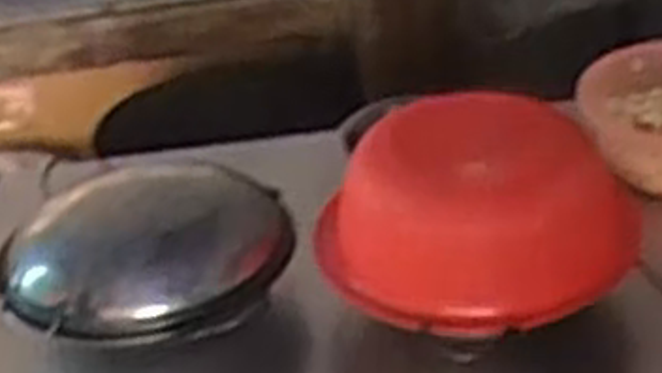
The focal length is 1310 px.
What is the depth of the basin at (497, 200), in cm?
104.2
